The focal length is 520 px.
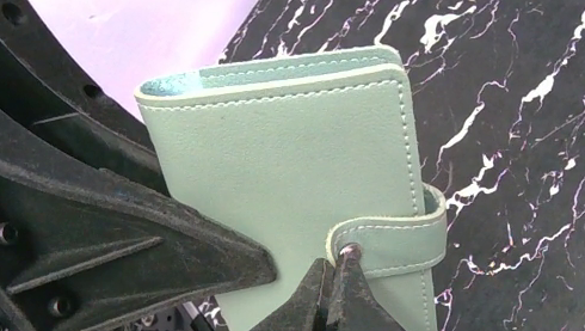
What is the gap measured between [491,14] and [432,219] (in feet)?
1.164

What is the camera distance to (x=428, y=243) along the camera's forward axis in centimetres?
14.9

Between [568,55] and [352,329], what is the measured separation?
37.7cm

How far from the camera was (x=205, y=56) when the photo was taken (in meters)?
0.688

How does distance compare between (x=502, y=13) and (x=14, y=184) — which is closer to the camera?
(x=14, y=184)

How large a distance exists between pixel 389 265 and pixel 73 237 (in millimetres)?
98

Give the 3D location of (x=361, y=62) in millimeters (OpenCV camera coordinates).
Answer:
(19, -28, 142)

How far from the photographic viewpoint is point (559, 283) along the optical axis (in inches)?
12.80

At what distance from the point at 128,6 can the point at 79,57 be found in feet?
0.265

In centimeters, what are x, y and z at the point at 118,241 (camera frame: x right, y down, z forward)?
(-5.3, 2.4, 16.7)

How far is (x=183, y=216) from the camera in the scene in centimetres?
15.9

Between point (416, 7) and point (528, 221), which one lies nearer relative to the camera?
point (528, 221)

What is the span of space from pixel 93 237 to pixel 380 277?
0.293ft

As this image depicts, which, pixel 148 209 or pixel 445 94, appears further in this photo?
pixel 445 94

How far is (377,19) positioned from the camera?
1.720 feet

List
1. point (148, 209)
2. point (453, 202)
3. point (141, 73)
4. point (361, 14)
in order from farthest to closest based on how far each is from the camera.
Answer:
point (141, 73) → point (361, 14) → point (453, 202) → point (148, 209)

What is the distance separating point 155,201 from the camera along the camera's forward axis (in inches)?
6.29

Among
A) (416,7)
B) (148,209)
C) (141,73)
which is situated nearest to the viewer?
(148,209)

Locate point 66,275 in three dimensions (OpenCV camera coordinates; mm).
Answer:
(-68, 34, 165)

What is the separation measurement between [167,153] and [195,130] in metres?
0.013

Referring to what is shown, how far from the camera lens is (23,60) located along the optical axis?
17.4cm

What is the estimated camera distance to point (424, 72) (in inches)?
18.23

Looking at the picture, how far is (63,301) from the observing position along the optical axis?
177 millimetres
